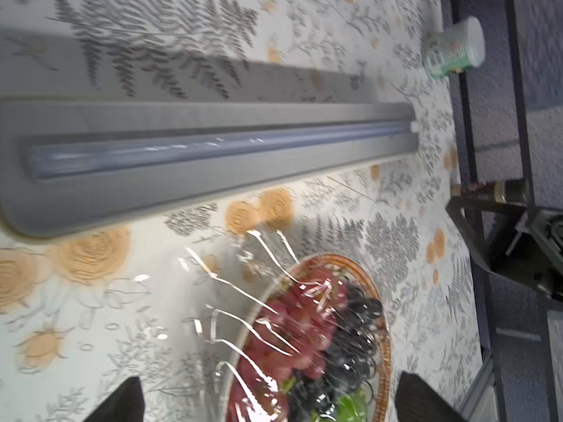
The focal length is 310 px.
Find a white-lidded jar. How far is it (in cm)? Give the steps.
Position in the image: (454, 46)
Edge pixels: (446, 28), (461, 71)
Span in the image = sqrt((461 - 446)^2 + (71 - 28)^2) = 46 px
True span ≈ 6.7 cm
Distance = focal length * true span / span in the image = 310 * 6.7 / 46 = 45.2 cm
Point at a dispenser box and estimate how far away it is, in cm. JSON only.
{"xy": [196, 157], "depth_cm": 15.4}
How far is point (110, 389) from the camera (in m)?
0.176
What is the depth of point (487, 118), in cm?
59.0
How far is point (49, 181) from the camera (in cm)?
11.4
